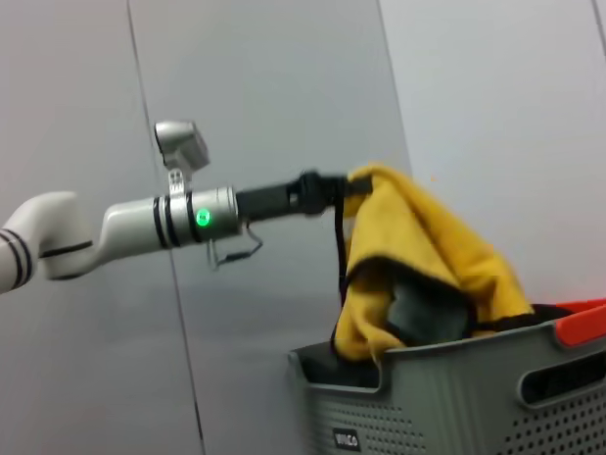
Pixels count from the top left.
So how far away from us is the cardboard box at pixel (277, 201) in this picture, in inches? Not in the image.
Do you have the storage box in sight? Yep.
